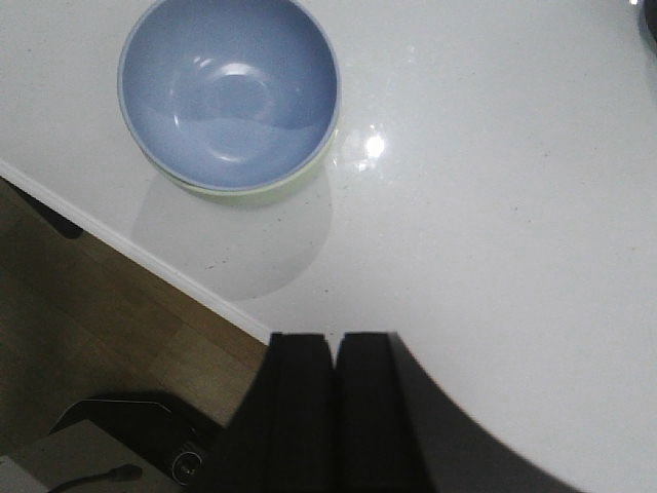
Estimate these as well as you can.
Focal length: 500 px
1. Need to know if pixel (569, 200) is further from the camera than pixel (542, 32). (yes/no)
No.
2. Need to know if pixel (310, 125) is further from the camera than pixel (412, 443). (yes/no)
Yes.
3. How far away from the viewer does pixel (478, 316) sit? Reply in plain English.
The camera is separated from pixel (478, 316) by 330 mm.
4. How far is pixel (168, 101) from where the picture was taken? Reply in plain English.
Pixel (168, 101) lies at roughly 347 mm from the camera.
5. Find the distance between pixel (480, 263) and the camera. Reply in plain English.
The range from the camera to pixel (480, 263) is 344 mm.
